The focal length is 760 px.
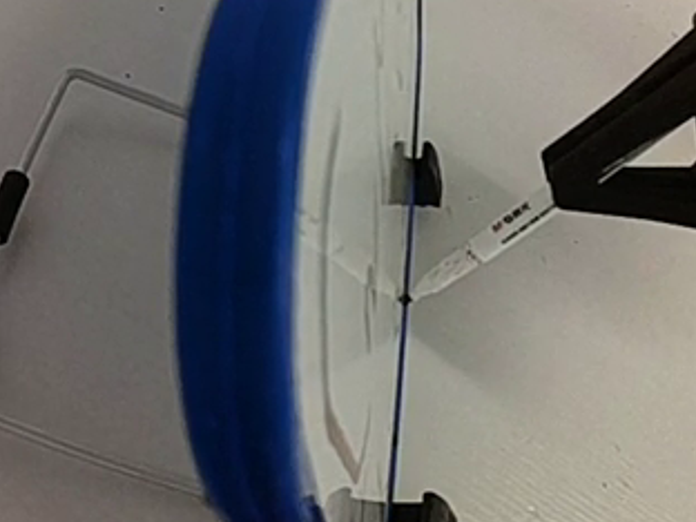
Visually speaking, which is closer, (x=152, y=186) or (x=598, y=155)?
(x=598, y=155)

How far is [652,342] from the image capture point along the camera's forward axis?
13.55 inches

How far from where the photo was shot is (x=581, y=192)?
0.24 metres

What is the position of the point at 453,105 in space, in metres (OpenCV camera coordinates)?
(0.057, -0.082, 0.396)

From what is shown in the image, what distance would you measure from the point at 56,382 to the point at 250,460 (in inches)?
8.66

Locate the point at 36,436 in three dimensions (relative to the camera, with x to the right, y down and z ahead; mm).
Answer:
(-101, 59, 231)

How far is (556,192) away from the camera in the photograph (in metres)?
0.25

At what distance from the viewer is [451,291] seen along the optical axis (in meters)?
0.32

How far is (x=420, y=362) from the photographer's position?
0.968 ft

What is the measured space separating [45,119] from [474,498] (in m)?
0.23

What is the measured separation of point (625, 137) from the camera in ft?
0.76

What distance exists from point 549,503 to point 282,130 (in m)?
0.27

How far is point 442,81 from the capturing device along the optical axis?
1.334ft

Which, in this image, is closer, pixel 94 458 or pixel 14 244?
pixel 94 458

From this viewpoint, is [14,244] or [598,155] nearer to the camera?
[598,155]

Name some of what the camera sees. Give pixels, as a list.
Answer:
- wire stand (7,206)

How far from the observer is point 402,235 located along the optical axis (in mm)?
322

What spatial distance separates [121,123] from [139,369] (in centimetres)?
11.7
